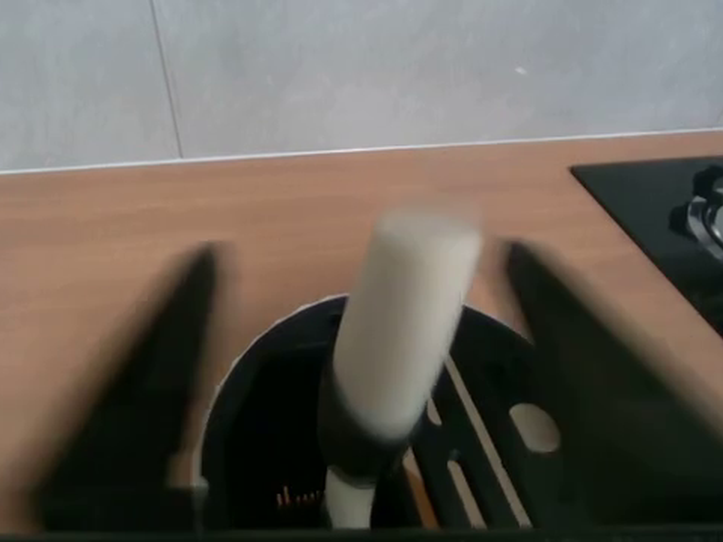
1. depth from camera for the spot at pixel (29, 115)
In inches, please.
21.4 inches
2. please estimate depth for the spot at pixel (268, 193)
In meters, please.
0.570 meters
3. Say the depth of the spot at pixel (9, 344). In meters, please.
0.383 meters
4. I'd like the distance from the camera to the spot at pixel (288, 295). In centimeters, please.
46.0 centimeters
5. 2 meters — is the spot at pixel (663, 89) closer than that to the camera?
Yes
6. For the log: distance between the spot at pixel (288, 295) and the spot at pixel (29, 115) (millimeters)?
392 millimeters
